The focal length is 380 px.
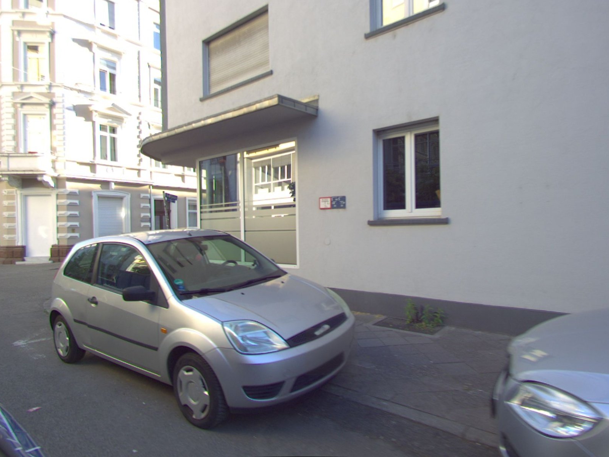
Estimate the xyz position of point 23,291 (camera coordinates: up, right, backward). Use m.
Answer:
(-1.57, -7.22, -9.78)

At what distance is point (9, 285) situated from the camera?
10896 millimetres

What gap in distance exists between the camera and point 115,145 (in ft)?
70.2

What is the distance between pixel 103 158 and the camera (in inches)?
826

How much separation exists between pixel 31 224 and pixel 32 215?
17.5 inches

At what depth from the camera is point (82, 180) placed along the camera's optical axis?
19.4 metres

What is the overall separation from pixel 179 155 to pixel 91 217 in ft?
43.0

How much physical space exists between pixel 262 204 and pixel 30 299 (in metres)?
5.91

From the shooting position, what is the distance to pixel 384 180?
20.0 feet

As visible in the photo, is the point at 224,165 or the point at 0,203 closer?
the point at 224,165

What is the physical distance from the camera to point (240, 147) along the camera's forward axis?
26.0 feet

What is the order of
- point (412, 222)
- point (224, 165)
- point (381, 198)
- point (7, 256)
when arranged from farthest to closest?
point (7, 256)
point (224, 165)
point (381, 198)
point (412, 222)

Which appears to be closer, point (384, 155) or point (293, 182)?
point (384, 155)

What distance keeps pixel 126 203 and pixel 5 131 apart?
6.26m

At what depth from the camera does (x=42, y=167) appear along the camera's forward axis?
58.1 ft

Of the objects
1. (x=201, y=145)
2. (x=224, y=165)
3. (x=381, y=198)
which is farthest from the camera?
(x=224, y=165)

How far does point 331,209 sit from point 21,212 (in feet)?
61.7

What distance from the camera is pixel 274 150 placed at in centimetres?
902

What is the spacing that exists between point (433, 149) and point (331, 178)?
11.2 ft

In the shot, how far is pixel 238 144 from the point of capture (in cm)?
800

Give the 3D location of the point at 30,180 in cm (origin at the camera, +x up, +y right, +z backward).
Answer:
(230, -1341, -1860)

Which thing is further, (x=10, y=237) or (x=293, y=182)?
(x=10, y=237)

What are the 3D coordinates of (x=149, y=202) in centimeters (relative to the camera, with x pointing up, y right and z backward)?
(147, -911, -2229)
